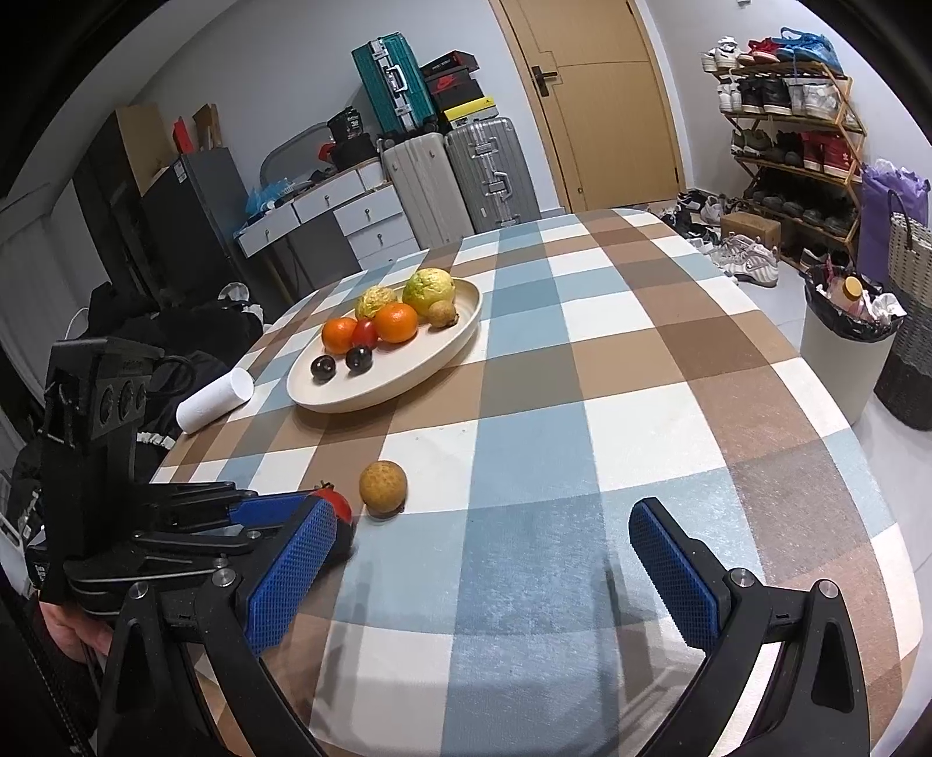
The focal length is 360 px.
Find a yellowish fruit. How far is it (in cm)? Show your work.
Location: (383, 482)
Edges: (382, 460), (382, 515)
Apparent size = 515 − 460 = 55 px
Real size ≈ 2.9 cm
Depth = focal length × real size / apparent size = 360 × 2.9 / 55 = 19.0 cm
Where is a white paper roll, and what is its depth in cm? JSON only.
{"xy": [231, 390], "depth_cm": 34.4}
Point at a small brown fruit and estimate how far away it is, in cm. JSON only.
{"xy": [441, 314], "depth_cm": 31.1}
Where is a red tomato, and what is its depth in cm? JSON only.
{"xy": [364, 335], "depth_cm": 32.7}
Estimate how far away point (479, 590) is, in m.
0.140
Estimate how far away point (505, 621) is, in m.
0.126
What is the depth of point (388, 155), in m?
1.390
